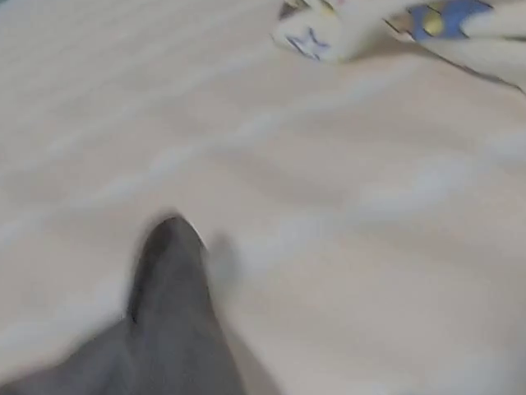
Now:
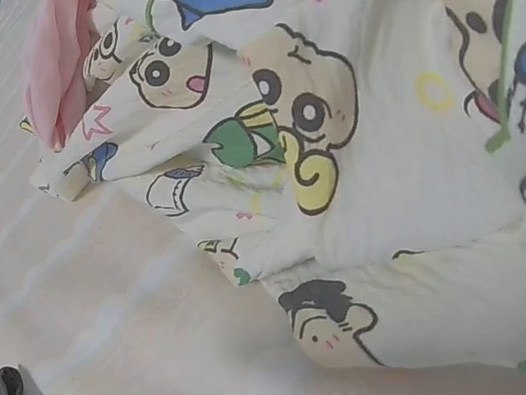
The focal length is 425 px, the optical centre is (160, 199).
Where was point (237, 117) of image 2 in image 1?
out of view
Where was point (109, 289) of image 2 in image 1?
[436, 148]
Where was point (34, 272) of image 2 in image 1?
[270, 115]
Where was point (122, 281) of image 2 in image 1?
[461, 144]
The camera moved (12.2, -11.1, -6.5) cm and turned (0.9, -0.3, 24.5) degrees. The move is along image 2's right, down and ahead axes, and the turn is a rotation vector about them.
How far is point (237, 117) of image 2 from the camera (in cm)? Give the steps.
In image 1: out of view, so can't triangulate
Depth by eye ≈ 14.7 cm
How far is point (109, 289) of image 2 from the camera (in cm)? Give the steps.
In image 1: (436, 148)
Lens distortion: too large to triangulate
Depth by eye ≈ 22.0 cm
